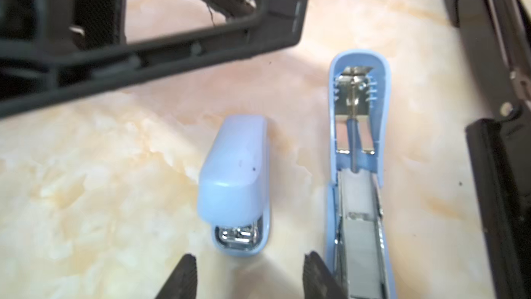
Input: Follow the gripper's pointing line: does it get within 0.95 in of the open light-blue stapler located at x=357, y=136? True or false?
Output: false
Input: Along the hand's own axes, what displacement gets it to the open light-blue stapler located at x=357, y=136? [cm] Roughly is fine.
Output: 5 cm right, 3 cm up, 4 cm forward
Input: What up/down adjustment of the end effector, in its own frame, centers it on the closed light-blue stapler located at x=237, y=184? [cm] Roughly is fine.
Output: 3 cm up
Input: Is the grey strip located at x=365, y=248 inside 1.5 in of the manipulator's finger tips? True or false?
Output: false
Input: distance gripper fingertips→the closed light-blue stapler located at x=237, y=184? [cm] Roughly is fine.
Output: 3 cm
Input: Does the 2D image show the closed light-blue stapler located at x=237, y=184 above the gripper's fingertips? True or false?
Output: true
